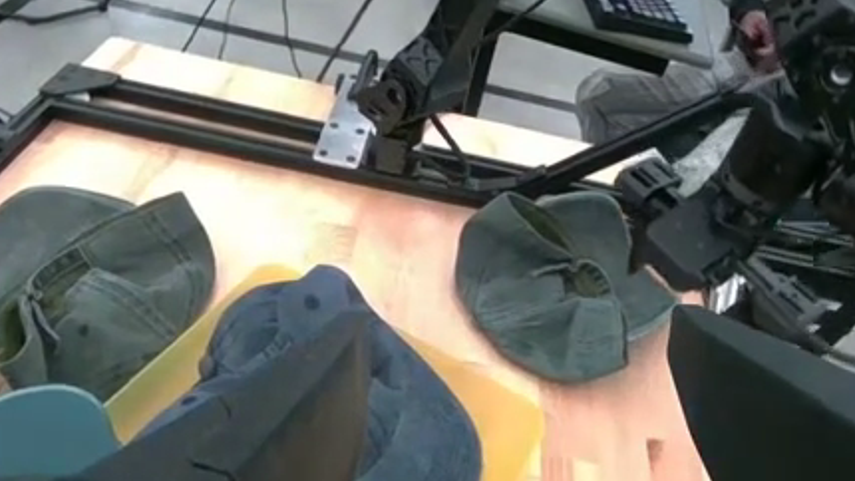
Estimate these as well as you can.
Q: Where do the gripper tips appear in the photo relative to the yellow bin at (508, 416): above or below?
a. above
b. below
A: a
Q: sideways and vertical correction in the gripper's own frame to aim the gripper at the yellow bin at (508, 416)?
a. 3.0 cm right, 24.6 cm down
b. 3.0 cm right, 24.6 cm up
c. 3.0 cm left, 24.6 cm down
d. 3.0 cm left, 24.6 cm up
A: a
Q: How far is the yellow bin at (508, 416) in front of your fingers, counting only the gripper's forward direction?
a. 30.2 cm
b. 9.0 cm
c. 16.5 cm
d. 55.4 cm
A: a
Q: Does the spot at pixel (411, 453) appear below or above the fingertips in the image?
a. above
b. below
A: b
